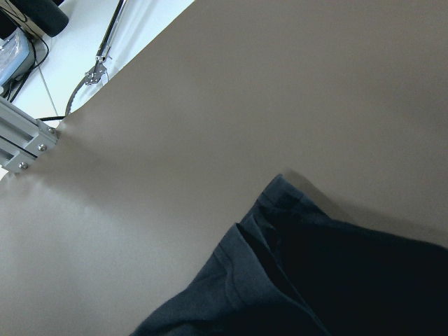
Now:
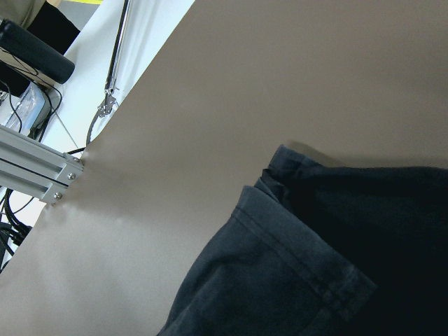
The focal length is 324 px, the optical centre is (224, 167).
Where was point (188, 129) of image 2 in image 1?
[180, 126]
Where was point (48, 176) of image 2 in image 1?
[16, 143]
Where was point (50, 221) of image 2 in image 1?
[10, 191]
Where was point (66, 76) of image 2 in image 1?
[57, 30]
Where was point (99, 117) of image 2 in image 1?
[84, 85]
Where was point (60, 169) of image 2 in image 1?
[31, 137]
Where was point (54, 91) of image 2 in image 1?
[42, 43]
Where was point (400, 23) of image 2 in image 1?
[433, 68]
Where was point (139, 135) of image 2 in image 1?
[125, 119]
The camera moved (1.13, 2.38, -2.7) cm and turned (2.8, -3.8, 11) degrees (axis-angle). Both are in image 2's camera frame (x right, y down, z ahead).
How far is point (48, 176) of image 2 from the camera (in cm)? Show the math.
In image 1: (16, 143)
Lens distortion: small
Corrected for the turn = (16, 143) rotated by (-2.8, 3.8, -11) degrees = (46, 196)
Parallax in y = 196 − 176 = 20 px
Pixels from centre = 196 − 167 = 29 px
Depth = (focal length × move down − pixels from centre × move ahead) ÷ parallax = (324 × 2.38 − 29 × (-2.7)) ÷ 20 = (771.12 − (-78.3)) ÷ 20 = 849.42 ÷ 20 = 42.5 cm
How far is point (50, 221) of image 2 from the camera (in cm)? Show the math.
In image 1: (10, 191)
Lens distortion: small
Corrected for the turn = (10, 191) rotated by (-2.8, 3.8, -11) degrees = (48, 243)
Parallax in y = 243 − 221 = 22 px
Pixels from centre = 243 − 167 = 76 px
Depth = (focal length × move down − pixels from centre × move ahead) ÷ parallax = (324 × 2.38 − 76 × (-2.7)) ÷ 22 = (771.12 − (-205.2)) ÷ 22 = 976.32 ÷ 22 = 44.4 cm
